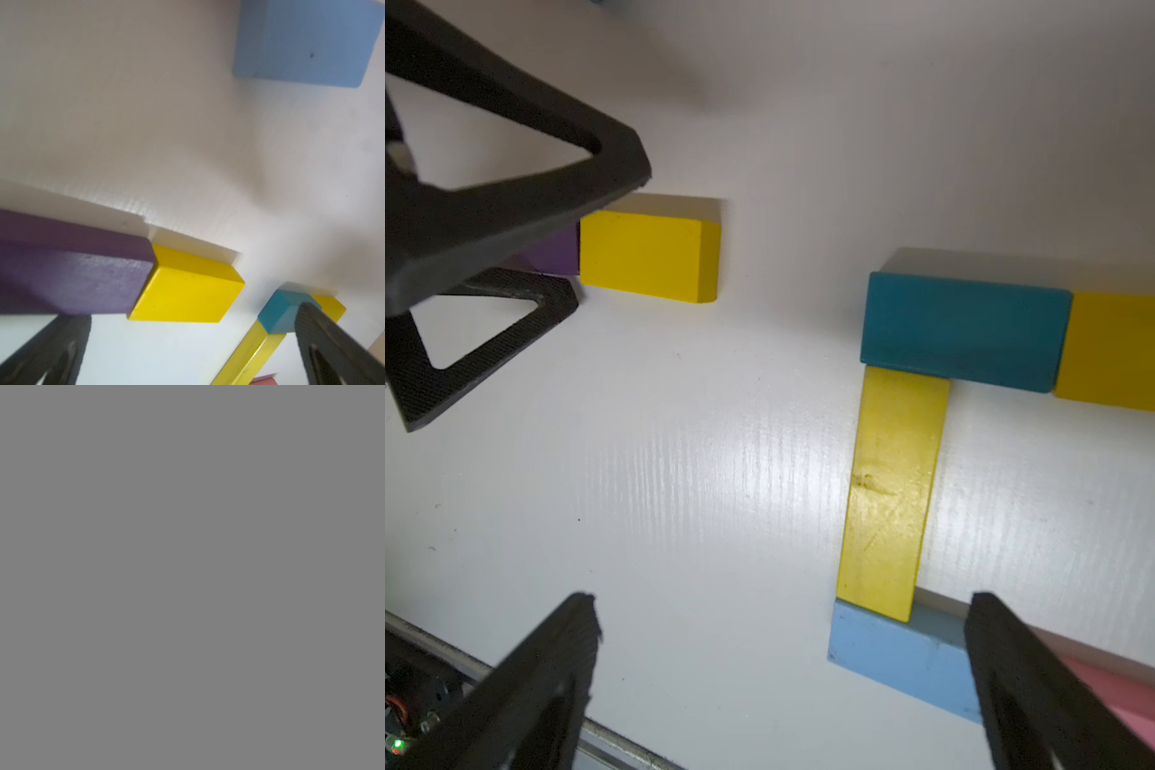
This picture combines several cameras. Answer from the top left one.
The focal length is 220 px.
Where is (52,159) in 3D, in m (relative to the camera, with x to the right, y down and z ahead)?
(-0.045, -0.010, 0.070)

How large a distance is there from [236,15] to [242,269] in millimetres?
125

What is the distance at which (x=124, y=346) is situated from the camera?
123 millimetres

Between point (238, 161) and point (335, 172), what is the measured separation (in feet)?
0.258

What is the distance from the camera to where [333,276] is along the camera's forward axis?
212 millimetres

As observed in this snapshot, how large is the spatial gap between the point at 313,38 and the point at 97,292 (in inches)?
4.62

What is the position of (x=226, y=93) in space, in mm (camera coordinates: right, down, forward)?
(14, -37, 84)

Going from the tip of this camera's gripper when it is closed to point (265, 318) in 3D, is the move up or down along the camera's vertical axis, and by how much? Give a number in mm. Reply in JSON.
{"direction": "down", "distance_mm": 45}

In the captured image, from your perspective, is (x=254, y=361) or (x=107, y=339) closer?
(x=107, y=339)

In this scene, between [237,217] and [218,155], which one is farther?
[237,217]

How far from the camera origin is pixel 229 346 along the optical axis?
0.182 meters

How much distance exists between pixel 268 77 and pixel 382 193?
17.1cm

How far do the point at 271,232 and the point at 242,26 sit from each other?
0.104m

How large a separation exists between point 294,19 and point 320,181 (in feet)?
0.302

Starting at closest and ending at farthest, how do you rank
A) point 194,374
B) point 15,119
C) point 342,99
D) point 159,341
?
point 15,119 < point 342,99 < point 159,341 < point 194,374

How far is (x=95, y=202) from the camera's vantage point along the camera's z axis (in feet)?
0.268

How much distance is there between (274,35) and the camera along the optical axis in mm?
69

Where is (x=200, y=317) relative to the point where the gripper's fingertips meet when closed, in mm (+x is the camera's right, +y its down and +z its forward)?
(4, 13, 21)

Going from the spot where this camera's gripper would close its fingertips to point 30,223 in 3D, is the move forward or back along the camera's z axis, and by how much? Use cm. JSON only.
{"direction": "back", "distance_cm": 2.5}

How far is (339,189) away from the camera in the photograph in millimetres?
147

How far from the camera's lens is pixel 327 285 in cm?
21.4

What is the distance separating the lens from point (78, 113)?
6.7 cm

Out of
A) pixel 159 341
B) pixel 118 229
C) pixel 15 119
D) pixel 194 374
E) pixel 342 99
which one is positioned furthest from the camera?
pixel 194 374

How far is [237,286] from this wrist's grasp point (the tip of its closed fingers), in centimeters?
3.4

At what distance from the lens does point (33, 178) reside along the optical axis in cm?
7.0

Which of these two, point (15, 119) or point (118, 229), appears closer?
point (15, 119)

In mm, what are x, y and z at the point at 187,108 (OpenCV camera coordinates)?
(-2, -29, 80)
